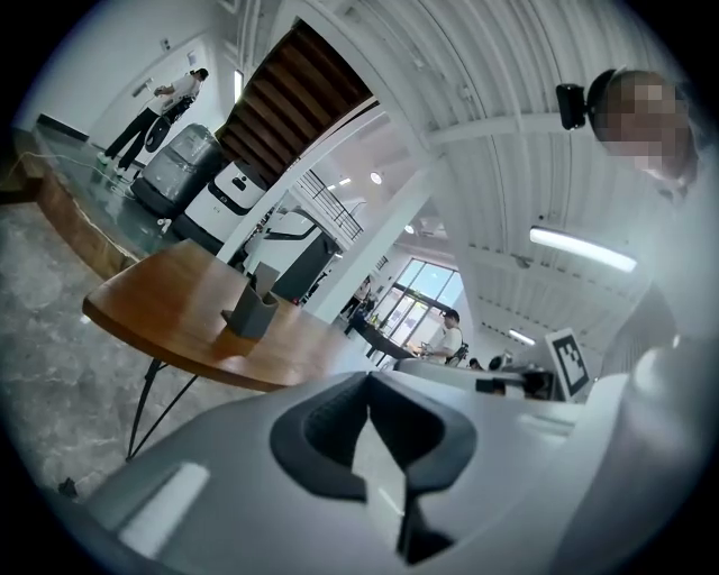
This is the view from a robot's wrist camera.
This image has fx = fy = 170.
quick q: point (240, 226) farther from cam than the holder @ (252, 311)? yes
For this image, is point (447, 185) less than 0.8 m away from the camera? no
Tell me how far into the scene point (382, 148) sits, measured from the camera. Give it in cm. 515.4 cm
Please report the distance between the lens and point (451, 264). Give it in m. 7.122 m
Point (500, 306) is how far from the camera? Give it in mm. 3340 mm
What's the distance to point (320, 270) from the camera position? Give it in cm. 175.9 cm
